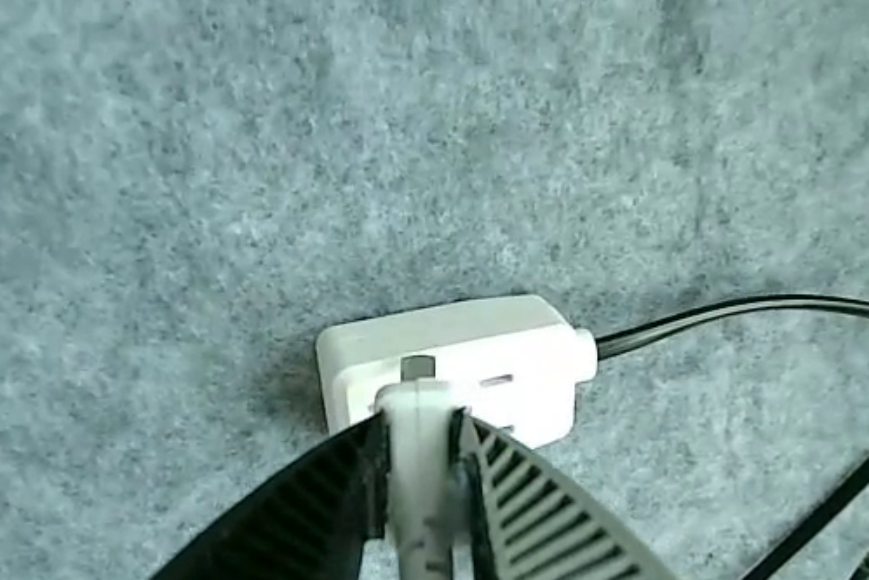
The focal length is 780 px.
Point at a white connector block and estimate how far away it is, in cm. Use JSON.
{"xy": [507, 354], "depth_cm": 15.0}
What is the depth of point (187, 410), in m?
0.156
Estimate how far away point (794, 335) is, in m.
0.194
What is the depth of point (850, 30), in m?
0.160
